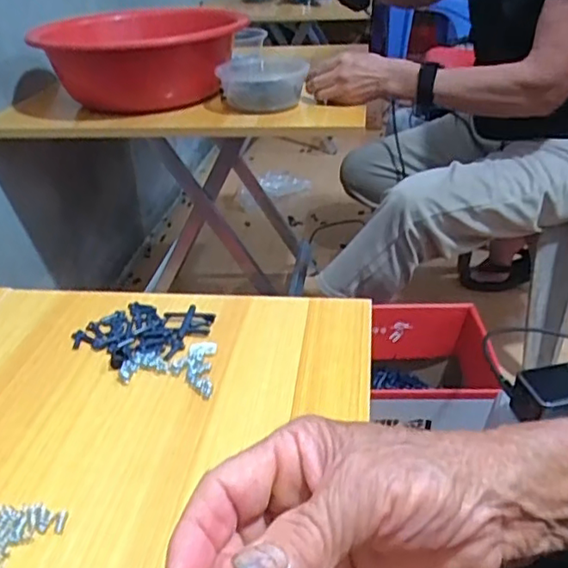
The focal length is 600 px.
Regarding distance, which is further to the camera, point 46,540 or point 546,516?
point 46,540

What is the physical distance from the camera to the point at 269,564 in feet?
0.620

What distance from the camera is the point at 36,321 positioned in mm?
464

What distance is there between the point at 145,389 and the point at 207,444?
0.219 feet

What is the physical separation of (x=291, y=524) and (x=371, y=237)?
71.0 centimetres

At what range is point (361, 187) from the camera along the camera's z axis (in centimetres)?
122.0

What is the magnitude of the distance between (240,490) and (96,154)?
113.8cm

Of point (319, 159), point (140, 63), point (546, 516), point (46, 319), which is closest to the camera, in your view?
point (546, 516)

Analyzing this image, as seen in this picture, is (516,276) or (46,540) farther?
(516,276)

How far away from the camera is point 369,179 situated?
1201 millimetres

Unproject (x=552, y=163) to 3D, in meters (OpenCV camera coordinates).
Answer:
(0.403, -0.181, 0.901)

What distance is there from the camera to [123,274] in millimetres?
1537

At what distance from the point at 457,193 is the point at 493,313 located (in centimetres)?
59.8

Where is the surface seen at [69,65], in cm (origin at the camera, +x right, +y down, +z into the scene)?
(-32.1, -32.6, 89.9)

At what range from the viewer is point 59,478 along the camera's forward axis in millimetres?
326

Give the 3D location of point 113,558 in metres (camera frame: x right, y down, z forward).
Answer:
(-0.081, 0.130, 0.284)

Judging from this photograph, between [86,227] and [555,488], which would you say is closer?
[555,488]

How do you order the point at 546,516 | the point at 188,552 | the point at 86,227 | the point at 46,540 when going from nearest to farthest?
the point at 188,552, the point at 546,516, the point at 46,540, the point at 86,227

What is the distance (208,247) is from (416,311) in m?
0.694

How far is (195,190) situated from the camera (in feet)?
3.607

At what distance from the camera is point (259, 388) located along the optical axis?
0.385m

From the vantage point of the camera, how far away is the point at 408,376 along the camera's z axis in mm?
1023

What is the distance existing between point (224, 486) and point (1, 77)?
98.1 centimetres
